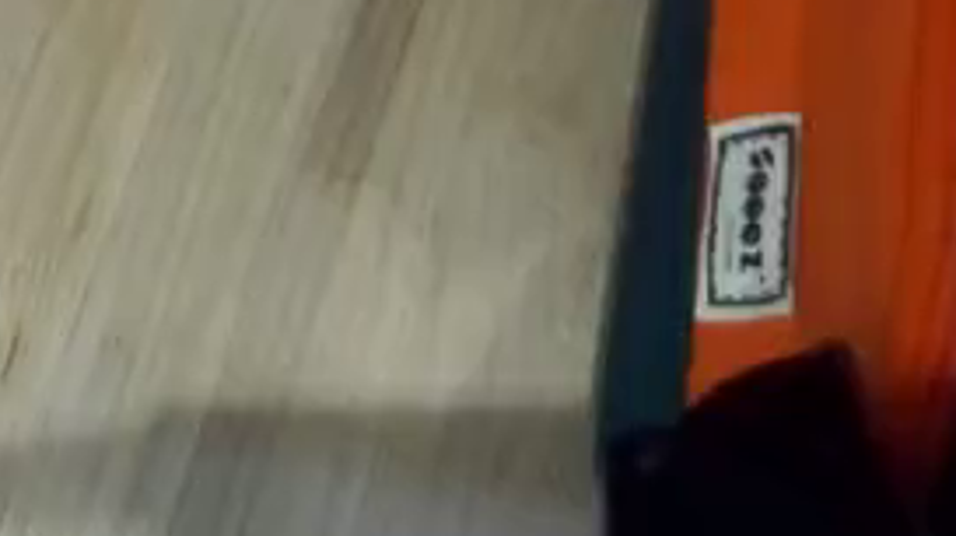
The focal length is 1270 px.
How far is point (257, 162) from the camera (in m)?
0.264
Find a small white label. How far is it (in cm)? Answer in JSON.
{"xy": [751, 141], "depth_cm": 20.7}
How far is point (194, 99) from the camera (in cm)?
26.5
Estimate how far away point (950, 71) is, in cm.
18.3
